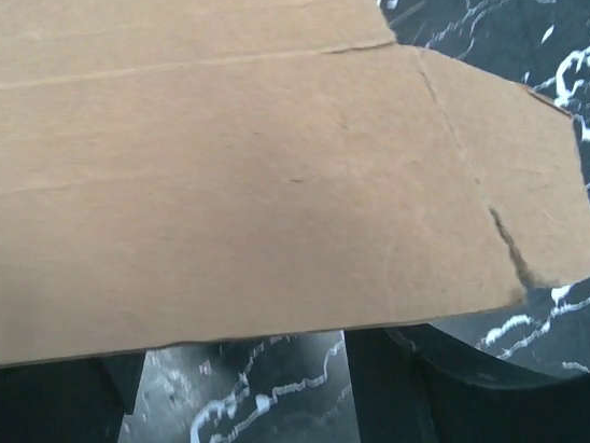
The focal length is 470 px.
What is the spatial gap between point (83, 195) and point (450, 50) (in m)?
0.230

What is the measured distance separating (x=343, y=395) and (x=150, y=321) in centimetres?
17.5

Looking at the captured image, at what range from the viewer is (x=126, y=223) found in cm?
7.8

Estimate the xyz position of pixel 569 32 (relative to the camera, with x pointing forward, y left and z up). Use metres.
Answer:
(0.262, -0.149, 0.102)

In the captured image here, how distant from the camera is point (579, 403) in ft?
0.145

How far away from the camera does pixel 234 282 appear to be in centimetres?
7.8

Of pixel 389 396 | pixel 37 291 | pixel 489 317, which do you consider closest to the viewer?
pixel 37 291

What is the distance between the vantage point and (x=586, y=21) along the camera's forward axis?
26.4 centimetres

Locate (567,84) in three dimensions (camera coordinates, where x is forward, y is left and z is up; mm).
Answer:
(258, -146, 73)

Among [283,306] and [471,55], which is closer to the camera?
[283,306]

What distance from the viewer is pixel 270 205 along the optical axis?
83 mm

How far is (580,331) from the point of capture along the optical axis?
0.243 metres

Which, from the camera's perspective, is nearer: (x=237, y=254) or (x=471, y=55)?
(x=237, y=254)

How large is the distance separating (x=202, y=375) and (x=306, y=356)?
52mm

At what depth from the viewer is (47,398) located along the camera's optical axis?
7.5cm

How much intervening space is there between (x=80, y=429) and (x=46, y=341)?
2.8cm

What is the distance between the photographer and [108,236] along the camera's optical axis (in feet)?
0.253

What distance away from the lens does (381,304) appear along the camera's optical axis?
8.2 cm

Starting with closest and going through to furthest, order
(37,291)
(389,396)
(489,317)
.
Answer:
(37,291)
(389,396)
(489,317)

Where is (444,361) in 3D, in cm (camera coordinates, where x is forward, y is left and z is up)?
(8.0, -2.5, -2.4)

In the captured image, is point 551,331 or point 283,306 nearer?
point 283,306
